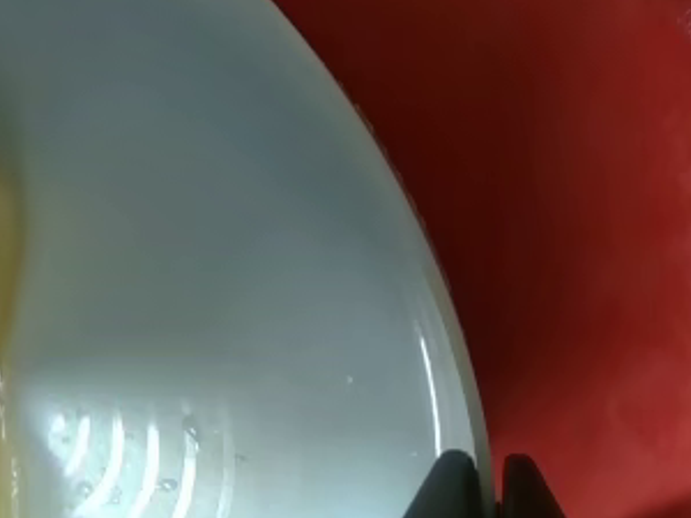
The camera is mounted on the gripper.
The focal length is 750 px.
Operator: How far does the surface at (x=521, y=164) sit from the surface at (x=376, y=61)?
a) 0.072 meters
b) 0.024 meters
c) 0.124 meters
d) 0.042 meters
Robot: b) 0.024 meters
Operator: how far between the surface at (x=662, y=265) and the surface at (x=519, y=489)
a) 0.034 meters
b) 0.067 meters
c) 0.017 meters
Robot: a) 0.034 meters
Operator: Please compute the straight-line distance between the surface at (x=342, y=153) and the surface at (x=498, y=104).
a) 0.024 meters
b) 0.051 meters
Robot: a) 0.024 meters
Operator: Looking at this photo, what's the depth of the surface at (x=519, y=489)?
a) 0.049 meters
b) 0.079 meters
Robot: b) 0.079 meters
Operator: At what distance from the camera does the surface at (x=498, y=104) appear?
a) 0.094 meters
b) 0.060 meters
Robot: a) 0.094 meters
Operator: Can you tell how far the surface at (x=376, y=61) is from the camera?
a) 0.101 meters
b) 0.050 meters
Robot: a) 0.101 meters
